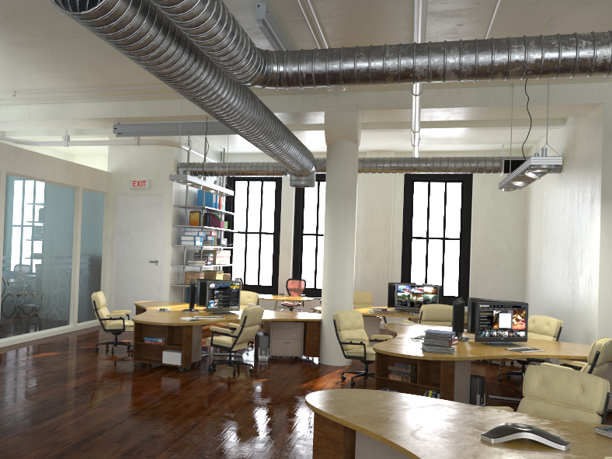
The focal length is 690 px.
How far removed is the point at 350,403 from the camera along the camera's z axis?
17.4 feet

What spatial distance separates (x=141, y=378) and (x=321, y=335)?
3.53m

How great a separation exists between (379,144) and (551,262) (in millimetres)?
4673

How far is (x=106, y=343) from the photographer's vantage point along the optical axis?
11.4 m

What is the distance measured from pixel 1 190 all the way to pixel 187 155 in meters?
5.36

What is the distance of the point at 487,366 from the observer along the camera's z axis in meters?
12.7

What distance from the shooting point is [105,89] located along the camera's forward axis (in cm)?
1098

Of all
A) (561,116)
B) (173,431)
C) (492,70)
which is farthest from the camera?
(561,116)

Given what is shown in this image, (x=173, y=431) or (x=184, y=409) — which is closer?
(x=173, y=431)

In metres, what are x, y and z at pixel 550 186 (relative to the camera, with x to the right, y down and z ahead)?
(4.67, -0.83, 14.78)

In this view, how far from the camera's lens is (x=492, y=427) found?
4898mm

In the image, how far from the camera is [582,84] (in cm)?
1100

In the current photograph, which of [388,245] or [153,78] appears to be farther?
[388,245]

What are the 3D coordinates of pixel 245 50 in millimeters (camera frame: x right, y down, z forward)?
(-495, -1475, 5693)

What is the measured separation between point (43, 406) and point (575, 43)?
244 inches

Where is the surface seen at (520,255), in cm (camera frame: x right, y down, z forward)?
(497, 61, 1773)

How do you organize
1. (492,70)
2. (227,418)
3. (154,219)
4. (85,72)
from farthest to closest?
(154,219) > (85,72) > (227,418) > (492,70)

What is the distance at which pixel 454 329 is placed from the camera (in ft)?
31.6

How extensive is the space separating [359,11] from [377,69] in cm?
163

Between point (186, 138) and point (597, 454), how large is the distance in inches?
506

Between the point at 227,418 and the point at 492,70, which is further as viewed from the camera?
the point at 227,418

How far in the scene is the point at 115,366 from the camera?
1009cm

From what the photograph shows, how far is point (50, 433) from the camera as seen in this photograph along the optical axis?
6.28 metres
